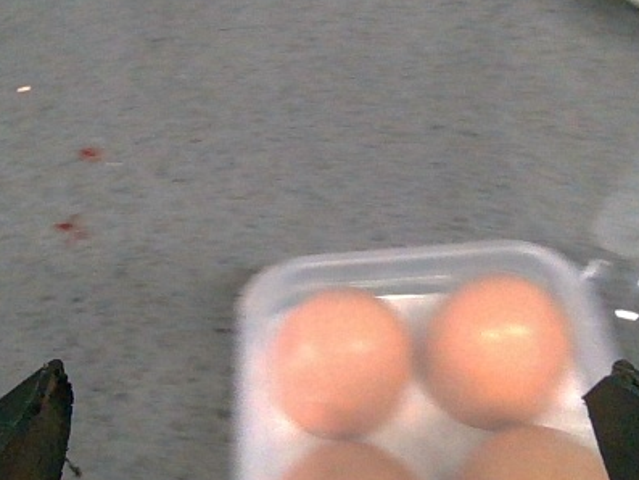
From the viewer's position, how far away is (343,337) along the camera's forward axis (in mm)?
177

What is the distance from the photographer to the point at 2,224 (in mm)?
279

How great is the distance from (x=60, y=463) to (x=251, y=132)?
0.24 metres

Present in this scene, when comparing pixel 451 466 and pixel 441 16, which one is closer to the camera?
pixel 451 466

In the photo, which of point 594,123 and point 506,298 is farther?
point 594,123

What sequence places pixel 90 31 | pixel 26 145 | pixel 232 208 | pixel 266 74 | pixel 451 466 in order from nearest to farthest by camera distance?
pixel 451 466, pixel 232 208, pixel 26 145, pixel 266 74, pixel 90 31

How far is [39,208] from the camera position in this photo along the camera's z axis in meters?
0.28

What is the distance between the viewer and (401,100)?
0.33 metres

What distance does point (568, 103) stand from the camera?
325 mm

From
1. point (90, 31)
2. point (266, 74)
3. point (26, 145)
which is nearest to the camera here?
point (26, 145)

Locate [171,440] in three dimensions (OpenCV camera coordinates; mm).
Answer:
(-51, 69, 218)

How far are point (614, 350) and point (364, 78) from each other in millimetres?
180

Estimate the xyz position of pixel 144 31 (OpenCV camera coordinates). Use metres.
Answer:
(-0.103, -0.123, 0.372)

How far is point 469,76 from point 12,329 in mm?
250

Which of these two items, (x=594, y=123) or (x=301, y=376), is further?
(x=594, y=123)

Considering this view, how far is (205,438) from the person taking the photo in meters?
0.22

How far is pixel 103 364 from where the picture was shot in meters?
0.24

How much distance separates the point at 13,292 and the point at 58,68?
153 mm

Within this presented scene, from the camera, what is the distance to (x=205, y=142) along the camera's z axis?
1.019 feet

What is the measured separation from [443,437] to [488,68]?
9.00 inches

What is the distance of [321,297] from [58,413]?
0.10 m

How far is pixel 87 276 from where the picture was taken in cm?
26.1

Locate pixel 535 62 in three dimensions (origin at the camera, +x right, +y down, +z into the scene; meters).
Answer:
(0.113, -0.093, 0.347)
